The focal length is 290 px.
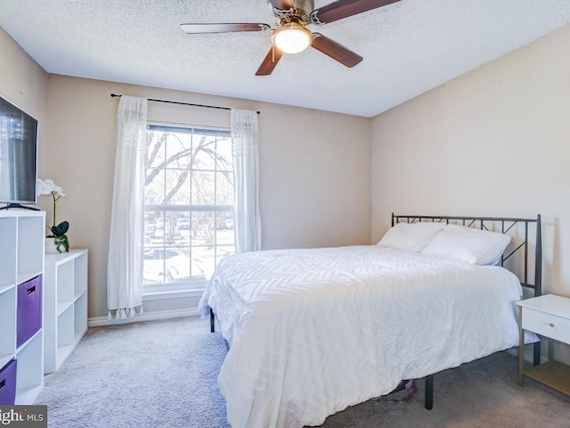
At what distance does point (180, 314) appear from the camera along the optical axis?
342 centimetres

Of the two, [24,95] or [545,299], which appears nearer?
[545,299]

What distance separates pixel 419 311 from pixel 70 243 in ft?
11.1

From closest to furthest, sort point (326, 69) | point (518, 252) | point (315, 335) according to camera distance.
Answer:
point (315, 335), point (518, 252), point (326, 69)

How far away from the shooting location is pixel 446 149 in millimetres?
3028

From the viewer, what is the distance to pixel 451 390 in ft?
6.24

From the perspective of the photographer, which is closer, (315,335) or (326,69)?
(315,335)

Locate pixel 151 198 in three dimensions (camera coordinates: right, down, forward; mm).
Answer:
(-1520, -173, 3401)

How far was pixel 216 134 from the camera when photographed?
3605 millimetres

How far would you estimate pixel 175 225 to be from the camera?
348 cm

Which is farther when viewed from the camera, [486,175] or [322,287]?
[486,175]

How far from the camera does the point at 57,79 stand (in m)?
3.09

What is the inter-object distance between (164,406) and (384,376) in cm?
135

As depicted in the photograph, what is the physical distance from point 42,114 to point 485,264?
4272mm

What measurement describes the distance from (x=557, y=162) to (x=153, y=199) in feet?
12.5

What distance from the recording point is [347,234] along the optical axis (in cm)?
415

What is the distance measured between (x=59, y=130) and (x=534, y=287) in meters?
4.62

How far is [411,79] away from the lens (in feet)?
9.78

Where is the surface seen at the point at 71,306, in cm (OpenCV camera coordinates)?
(-192, 83, 271)

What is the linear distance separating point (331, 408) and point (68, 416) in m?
1.56

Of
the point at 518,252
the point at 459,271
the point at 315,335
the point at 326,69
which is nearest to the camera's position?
the point at 315,335

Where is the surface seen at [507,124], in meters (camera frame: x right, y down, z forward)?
(1.95, -0.78, 2.44)

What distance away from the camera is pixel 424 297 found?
170 centimetres
